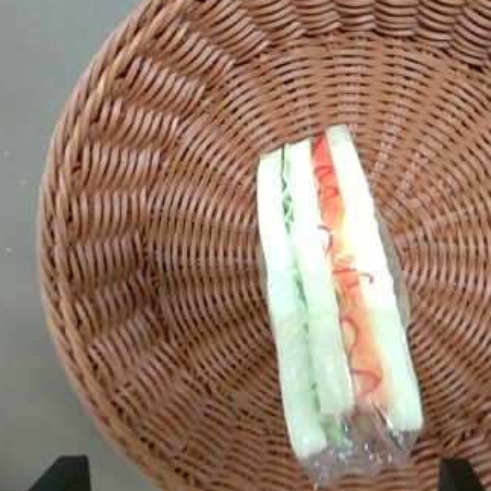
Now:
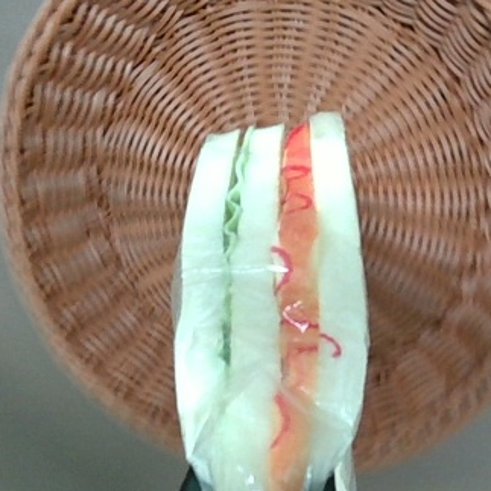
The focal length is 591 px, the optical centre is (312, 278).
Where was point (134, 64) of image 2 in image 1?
[181, 118]
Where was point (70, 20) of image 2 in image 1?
[123, 75]
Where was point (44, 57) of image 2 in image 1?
[95, 115]
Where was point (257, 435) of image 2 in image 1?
moved
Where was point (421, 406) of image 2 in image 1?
out of view
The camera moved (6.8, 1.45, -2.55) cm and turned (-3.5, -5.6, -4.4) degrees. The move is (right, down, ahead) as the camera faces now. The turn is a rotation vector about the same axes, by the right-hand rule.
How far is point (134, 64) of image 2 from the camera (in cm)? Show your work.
Match in image 1: (181, 118)
Lens distortion: small
Corrected for the turn = (181, 118) rotated by (3.5, 5.6, 4.4) degrees = (253, 74)
Shift in x = 253 − 134 = 119 px
Pixels from centre = 253 − 312 = -59 px
Depth = (focal length × move right − pixels from centre × move ahead) / shift = (591 × 6.8 − (-59) × (-2.55)) / 119 = (4018.8 − 150.45) / 119 = 3868.35 / 119 = 32.5 cm
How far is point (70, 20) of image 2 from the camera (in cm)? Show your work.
Match in image 1: (123, 75)
Lens distortion: small
Corrected for the turn = (123, 75) rotated by (3.5, 5.6, 4.4) degrees = (199, 28)
Shift in x = 199 − 70 = 129 px
Pixels from centre = 199 − 312 = -113 px
Depth = (focal length × move right − pixels from centre × move ahead) / shift = (591 × 6.8 − (-113) × (-2.55)) / 129 = (4018.8 − 288.15) / 129 = 3730.65 / 129 = 28.9 cm
